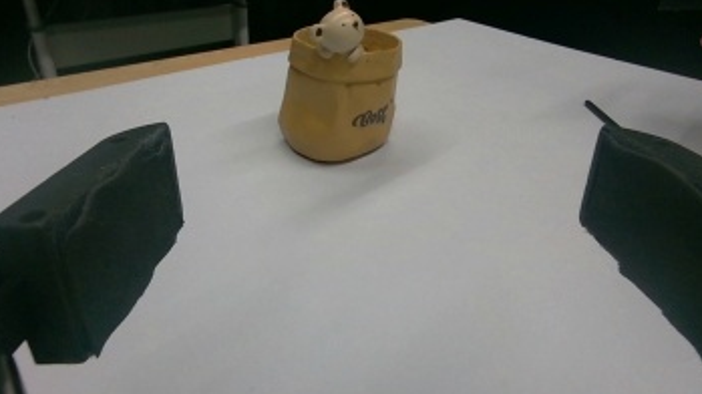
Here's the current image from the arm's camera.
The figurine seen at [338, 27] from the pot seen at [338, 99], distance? Straight line: 4.7cm.
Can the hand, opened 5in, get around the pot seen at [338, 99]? yep
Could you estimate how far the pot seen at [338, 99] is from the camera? 27.9cm or so.
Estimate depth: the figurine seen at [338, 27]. Looks like 25.1cm.
